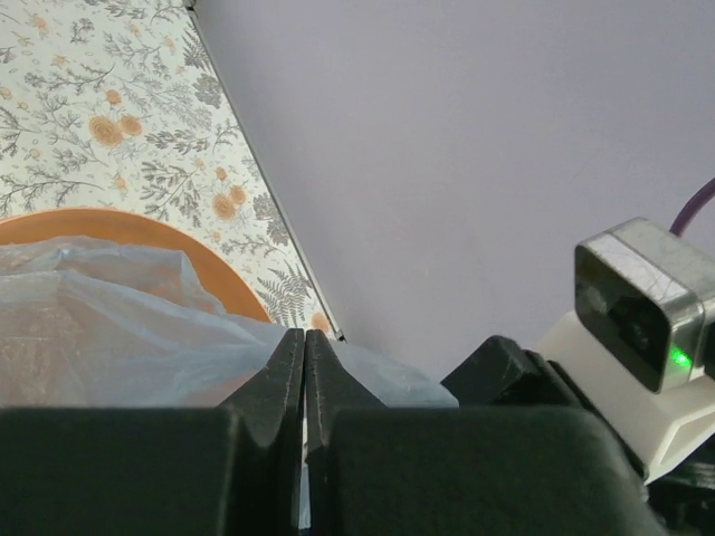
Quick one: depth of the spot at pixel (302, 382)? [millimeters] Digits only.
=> 104
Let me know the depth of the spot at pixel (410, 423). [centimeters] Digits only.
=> 3
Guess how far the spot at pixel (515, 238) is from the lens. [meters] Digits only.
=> 0.70
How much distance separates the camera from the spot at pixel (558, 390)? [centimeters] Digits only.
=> 18
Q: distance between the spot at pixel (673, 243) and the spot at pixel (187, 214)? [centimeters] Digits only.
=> 55
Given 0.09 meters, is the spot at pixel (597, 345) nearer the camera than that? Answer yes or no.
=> No
